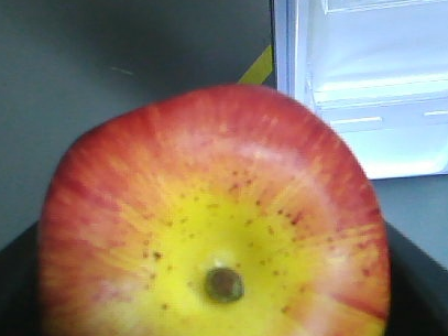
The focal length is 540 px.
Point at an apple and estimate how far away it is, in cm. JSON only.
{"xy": [214, 255], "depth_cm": 9.3}
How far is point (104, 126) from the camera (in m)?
0.103
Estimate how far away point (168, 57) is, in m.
1.455
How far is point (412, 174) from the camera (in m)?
1.095
